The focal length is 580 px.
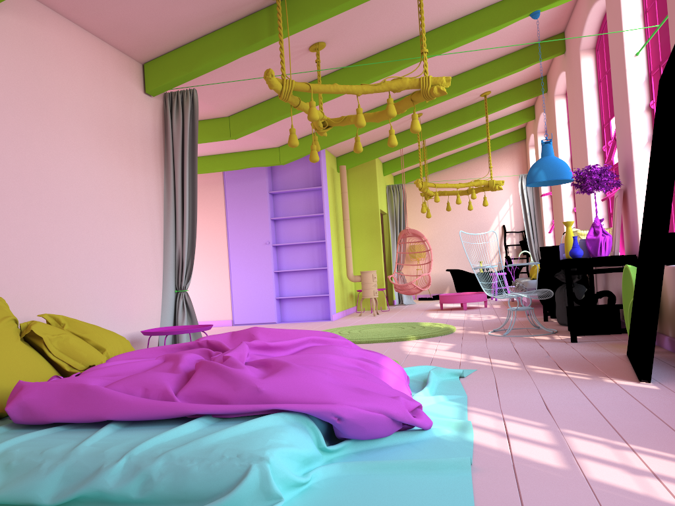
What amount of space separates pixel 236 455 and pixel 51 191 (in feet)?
9.66

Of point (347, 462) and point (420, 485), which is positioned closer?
point (420, 485)

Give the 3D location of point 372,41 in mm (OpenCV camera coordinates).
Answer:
(407, -2514, 6742)

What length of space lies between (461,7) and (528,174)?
204 centimetres

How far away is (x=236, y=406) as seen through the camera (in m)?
2.48

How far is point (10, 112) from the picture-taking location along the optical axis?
389 cm

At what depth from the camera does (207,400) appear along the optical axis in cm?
257

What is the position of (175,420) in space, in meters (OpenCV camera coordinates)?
(-0.72, 0.71, 2.60)

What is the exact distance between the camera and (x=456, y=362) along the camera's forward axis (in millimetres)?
4990

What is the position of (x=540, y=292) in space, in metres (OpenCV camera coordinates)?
(2.80, 0.46, 8.06)

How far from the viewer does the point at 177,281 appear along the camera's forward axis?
5.80 metres

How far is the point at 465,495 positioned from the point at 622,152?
4929 mm

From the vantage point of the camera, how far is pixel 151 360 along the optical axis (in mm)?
3247

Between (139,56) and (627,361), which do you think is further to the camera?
(139,56)

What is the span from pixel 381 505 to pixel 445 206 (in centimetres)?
1345

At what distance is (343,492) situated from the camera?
220 cm

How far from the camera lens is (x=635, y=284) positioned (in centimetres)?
473

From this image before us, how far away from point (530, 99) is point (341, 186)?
14.6ft

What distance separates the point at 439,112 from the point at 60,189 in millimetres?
7711

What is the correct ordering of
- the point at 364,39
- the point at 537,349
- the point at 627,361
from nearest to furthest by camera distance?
the point at 627,361 → the point at 537,349 → the point at 364,39

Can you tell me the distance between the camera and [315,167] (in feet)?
34.2

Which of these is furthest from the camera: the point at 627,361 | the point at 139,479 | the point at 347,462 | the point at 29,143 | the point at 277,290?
the point at 277,290

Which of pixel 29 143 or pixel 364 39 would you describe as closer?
pixel 29 143
